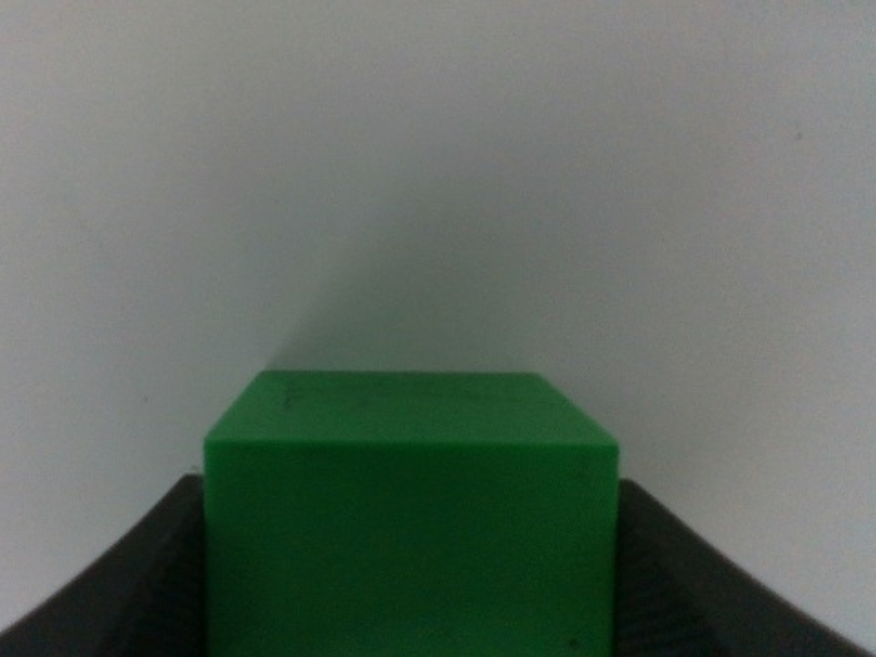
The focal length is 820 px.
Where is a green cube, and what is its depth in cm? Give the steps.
Location: (413, 490)
Edges: (207, 513), (615, 513)
Span in the image = 615 - 207 = 408 px
True span ~ 5.2 cm
Distance from the camera = focal length * true span / span in the image = 820 * 5.2 / 408 = 10.5 cm
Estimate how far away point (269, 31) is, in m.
0.140
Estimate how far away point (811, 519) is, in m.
0.149
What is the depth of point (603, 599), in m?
0.106
